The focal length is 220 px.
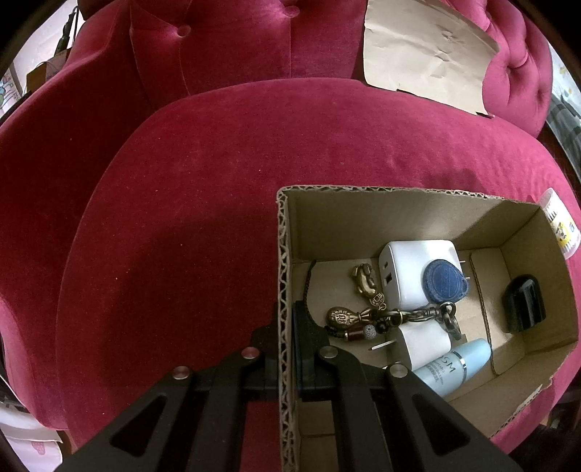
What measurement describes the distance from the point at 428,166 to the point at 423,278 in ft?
0.49

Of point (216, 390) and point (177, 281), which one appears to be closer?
point (216, 390)

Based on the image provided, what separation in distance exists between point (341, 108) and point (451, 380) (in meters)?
0.30

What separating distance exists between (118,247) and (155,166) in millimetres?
101

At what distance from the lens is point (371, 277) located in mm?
134

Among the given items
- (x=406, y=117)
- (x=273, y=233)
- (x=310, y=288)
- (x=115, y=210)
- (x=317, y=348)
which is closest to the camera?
(x=317, y=348)

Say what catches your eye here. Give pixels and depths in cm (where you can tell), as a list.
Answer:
- small white printed container (561,227)
- open cardboard box (381,221): 10.7 cm
- white charger (407,268): 11.1 cm
- blue key fob (445,281): 10.2 cm
- bare red seat cushion (182,225): 16.7 cm
- pale blue bottle (454,367): 8.3 cm

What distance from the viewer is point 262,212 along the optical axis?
168mm

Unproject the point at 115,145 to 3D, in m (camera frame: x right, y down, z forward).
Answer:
(-0.262, -0.162, 0.240)

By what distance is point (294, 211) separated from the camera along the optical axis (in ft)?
0.33

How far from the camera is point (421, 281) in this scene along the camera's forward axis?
0.11 m

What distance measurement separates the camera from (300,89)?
266mm

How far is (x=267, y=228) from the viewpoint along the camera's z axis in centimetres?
16.1

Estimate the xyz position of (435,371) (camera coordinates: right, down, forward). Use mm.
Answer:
(80, 64, 85)

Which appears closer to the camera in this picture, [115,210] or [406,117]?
[115,210]

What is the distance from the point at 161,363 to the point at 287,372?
106 mm

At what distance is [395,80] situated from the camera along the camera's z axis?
0.26 meters

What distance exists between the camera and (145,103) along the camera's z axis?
290mm
